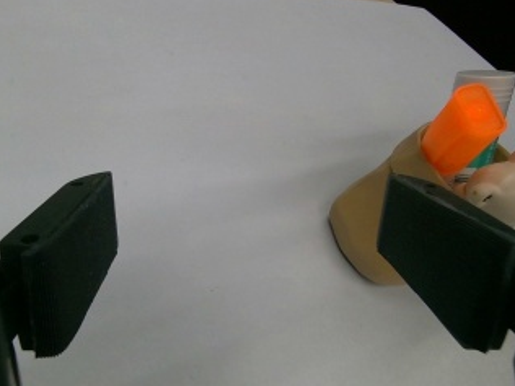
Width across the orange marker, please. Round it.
Best guess: 2 cm.
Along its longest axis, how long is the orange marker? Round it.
About 4 cm, I think.
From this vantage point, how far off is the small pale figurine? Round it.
That's 14 cm.
